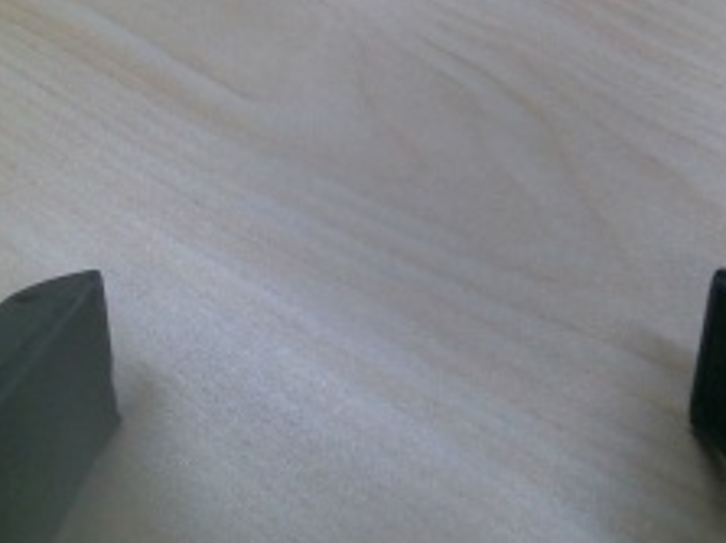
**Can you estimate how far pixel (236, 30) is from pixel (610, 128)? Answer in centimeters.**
7.2 cm.

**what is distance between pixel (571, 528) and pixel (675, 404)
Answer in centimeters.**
2.4 cm.

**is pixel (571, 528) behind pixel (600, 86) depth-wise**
Nope.

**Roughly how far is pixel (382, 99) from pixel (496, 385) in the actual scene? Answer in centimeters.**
5.6 cm.

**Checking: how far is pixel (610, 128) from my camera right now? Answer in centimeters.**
12.6 cm.

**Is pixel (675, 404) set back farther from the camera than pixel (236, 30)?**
Nope.

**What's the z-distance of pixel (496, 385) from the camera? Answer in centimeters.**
10.4 cm.

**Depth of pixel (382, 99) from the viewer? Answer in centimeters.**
12.8 cm.

